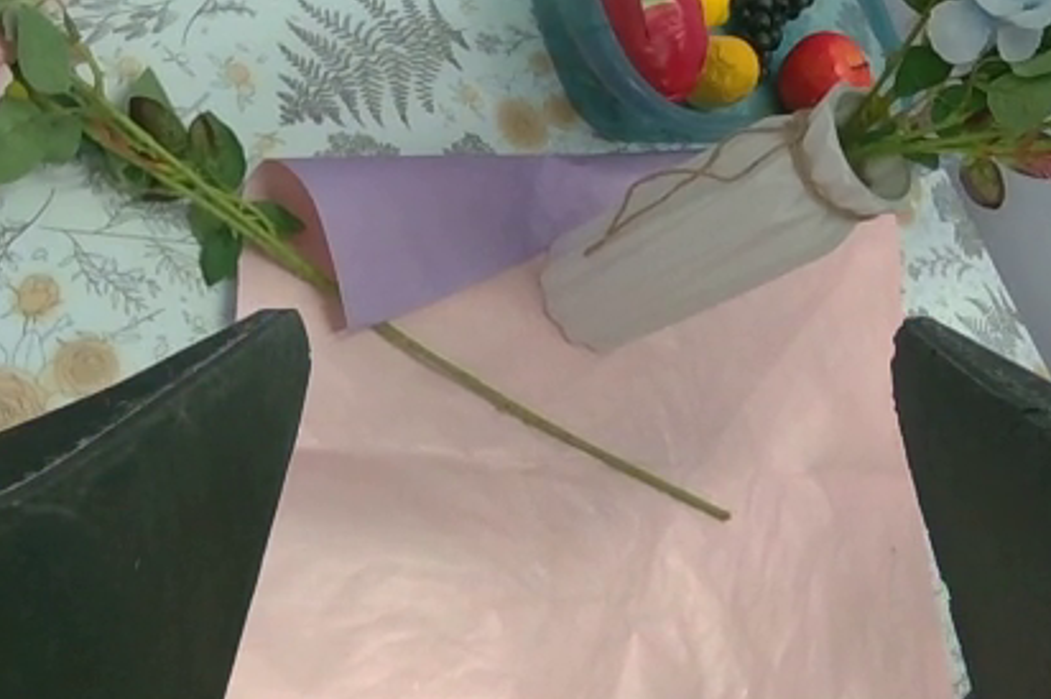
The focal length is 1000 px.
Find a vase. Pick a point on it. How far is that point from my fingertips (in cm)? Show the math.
Where the fingertips would meet: pixel (595, 334), depth ~ 14.9 cm
Vase: pixel (702, 230), depth ~ 53.9 cm
Forward = object depth - fingertip depth = 53.9 - 14.9 = 39.0 cm
Right of the fingertips ~ 5.4 cm
Down from the fingertips ~ -0.9 cm
Total distance = sqrt(forward**2 + right**2 + down**2) = sqrt(39.0**2 + 5.4**2 + (-0.9)**2) = 39.4 cm
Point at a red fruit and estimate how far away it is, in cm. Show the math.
Position in the image: (825, 62)
Opposite edges: (777, 84), (864, 52)
Span in the image = sqrt((864 - 777)**2 + (84 - 52)**2) = 93 px
True span ~ 7.7 cm
Depth = focal length * true span / span in the image = 1000 * 7.7 / 93 = 82.8 cm
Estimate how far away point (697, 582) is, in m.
0.632
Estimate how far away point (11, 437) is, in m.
0.095
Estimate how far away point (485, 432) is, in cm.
57.7
